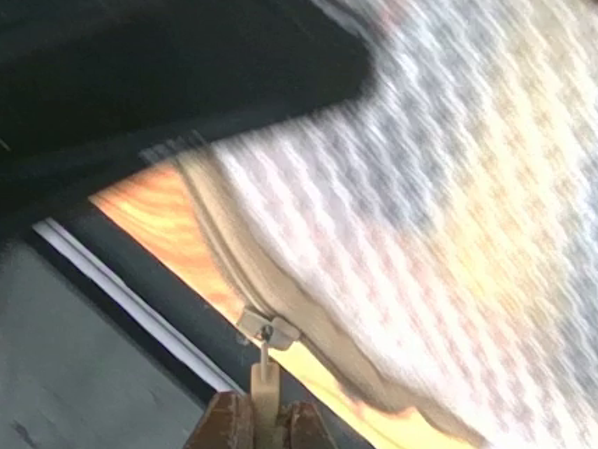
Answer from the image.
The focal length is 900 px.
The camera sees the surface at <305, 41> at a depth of 0.121 m.
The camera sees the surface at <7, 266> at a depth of 0.308 m.
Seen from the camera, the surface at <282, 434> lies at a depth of 0.123 m.
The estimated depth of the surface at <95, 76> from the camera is 0.113 m.
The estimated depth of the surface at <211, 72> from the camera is 0.118 m.
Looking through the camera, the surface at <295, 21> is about 0.119 m away.
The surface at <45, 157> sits 0.117 m from the camera.
